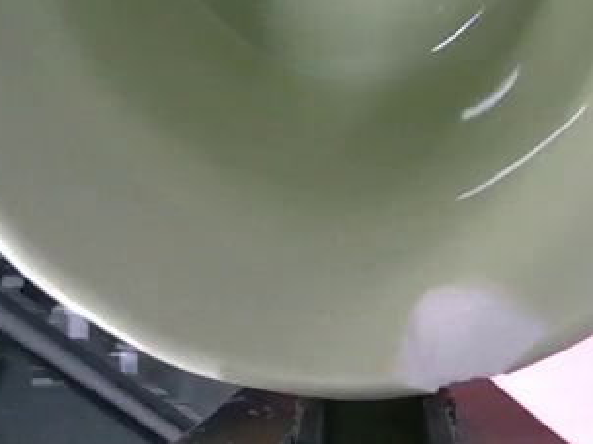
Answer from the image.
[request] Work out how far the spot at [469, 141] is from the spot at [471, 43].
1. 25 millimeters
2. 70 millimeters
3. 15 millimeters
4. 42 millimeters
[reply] 1
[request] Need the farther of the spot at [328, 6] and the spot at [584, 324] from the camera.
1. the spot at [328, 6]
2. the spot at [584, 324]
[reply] 1
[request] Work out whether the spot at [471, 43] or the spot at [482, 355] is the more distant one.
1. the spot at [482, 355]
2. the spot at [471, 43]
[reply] 2
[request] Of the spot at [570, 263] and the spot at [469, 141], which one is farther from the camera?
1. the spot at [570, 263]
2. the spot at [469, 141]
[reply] 2
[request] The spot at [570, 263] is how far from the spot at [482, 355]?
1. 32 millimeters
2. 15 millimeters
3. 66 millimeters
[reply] 2
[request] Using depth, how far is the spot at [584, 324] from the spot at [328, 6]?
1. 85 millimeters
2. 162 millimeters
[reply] 1
